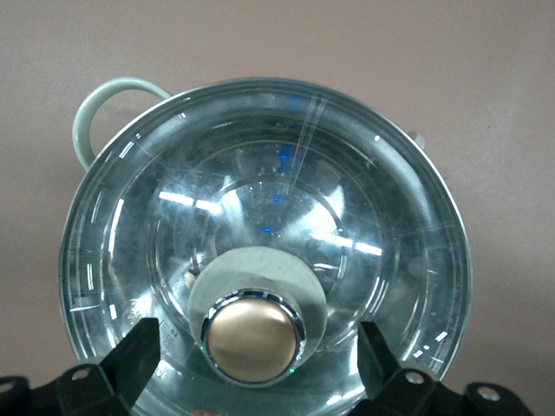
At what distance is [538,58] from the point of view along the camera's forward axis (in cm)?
30.2

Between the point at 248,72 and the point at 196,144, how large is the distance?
0.144 metres

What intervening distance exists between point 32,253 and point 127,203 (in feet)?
0.691

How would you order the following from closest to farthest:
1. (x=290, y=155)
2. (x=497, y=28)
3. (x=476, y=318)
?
(x=290, y=155) < (x=497, y=28) < (x=476, y=318)

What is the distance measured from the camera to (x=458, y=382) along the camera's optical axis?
1.103ft

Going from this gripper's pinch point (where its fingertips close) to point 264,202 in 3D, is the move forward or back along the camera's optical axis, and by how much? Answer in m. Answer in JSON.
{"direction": "forward", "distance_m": 0.055}

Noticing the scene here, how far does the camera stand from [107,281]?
0.693 feet

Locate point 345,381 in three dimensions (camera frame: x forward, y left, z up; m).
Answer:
(0.203, -0.040, -0.103)

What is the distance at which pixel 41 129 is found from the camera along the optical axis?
0.323 metres

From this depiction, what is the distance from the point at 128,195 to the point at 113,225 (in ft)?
0.070

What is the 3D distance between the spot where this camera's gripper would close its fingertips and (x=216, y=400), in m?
0.081

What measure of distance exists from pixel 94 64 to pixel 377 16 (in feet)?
0.874

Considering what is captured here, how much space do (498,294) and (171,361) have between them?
305mm

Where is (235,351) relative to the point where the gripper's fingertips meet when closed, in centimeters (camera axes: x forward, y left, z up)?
(-2.9, 0.8, 0.6)

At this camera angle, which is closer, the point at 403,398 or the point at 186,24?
the point at 403,398

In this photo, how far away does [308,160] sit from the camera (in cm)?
20.8

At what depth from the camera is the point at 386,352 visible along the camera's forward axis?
0.122 m

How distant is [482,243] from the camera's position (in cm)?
32.2

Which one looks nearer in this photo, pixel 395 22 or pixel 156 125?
pixel 156 125

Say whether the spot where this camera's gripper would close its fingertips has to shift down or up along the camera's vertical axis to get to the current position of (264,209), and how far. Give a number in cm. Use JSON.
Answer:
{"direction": "up", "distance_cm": 6.4}

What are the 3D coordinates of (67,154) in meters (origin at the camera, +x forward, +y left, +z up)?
(0.325, 0.208, 0.056)

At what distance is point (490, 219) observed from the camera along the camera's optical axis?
1.047 ft

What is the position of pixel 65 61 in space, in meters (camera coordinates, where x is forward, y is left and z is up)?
(0.315, 0.203, 0.143)

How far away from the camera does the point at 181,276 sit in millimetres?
227

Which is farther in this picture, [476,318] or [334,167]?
[476,318]

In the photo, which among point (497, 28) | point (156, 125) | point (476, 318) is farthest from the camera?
point (476, 318)

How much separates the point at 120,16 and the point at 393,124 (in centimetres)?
28.1
